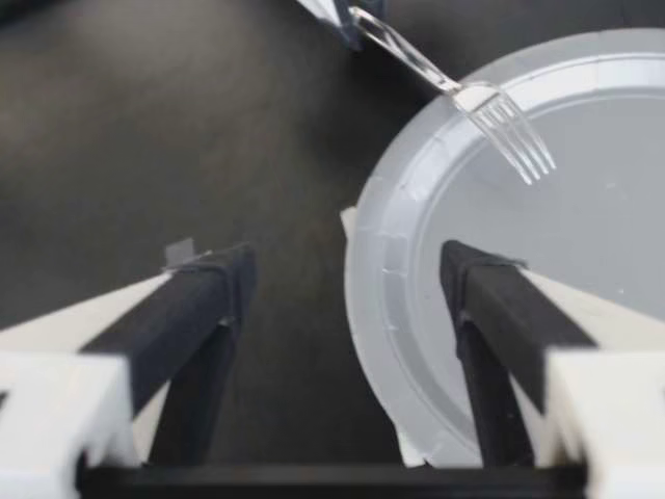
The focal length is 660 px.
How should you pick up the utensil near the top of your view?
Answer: Grip it gently by the middle of its thin handle, since it may be light or slippery.
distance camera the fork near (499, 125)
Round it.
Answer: 0.36m
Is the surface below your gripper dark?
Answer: Yes, it's dark.
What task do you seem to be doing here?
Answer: Possibly setting or clearing a table.
